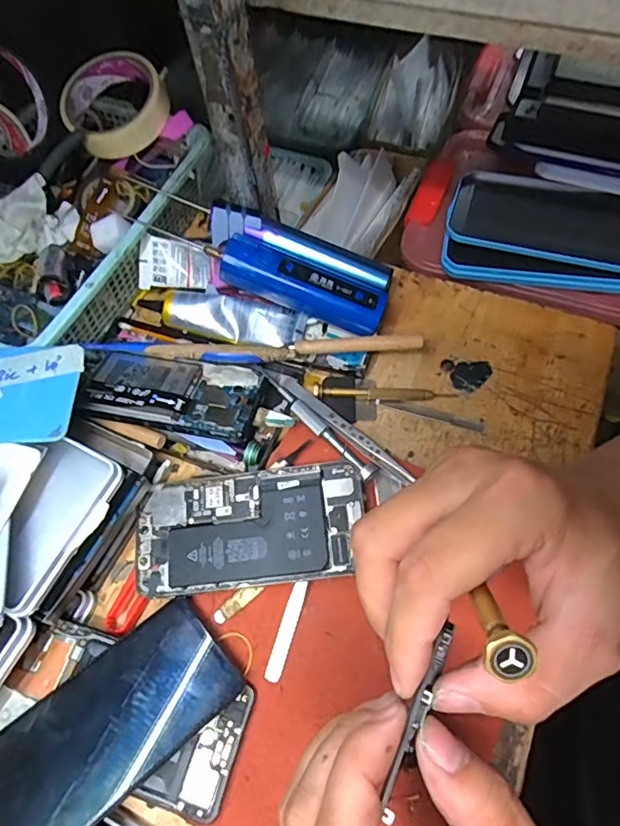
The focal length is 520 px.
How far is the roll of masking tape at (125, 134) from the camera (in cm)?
47.5
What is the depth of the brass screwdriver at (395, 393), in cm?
41.6
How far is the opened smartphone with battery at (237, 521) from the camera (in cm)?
35.6
